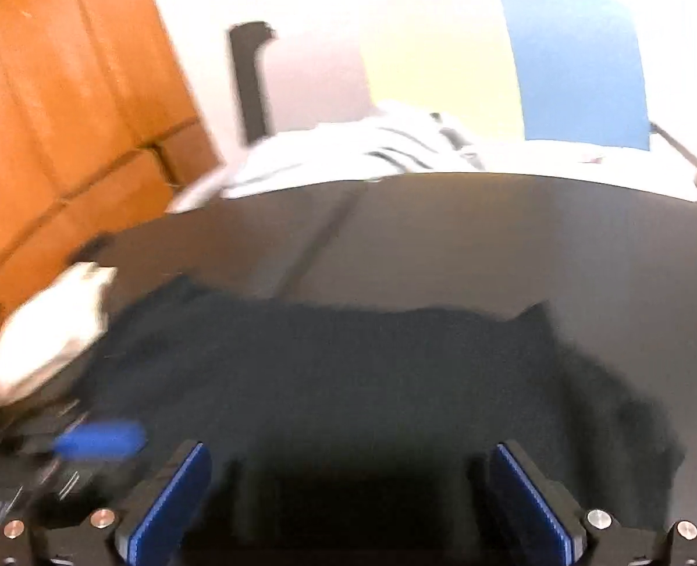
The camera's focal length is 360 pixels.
depth of the surface at (412,392)
Report lengths in cm. Use a full sentence.
Answer:
The surface at (412,392) is at a depth of 13.8 centimetres.
What distance separates the surface at (463,423) from the camera in cm? Use a full sentence.
Answer:
Seen from the camera, the surface at (463,423) lies at a depth of 12.2 centimetres.
What's the distance between the surface at (527,433) and the surface at (463,423) in cm? Use a full sentence.
Answer:
The straight-line distance between the surface at (527,433) and the surface at (463,423) is 2.6 centimetres.
Estimate the distance between the camera and the surface at (344,338). Report lengths in cm. Use a full sentence.
Answer:
In camera coordinates, the surface at (344,338) has a depth of 17.1 centimetres.
Please compute the straight-line distance between the surface at (280,549) and the surface at (209,299). Report lengths in cm. Use a full sentence.
Answer:
distance from the surface at (280,549) to the surface at (209,299) is roughly 17.3 centimetres
Camera-to-surface at (209,299) range in cm? Use a full sentence.
Answer:
The surface at (209,299) appears at a camera distance of 23.2 centimetres.
what depth is the surface at (280,549) at
Report lengths in cm. Use a full sentence.
Answer:
The distance from the camera to the surface at (280,549) comes out to 9.5 centimetres.
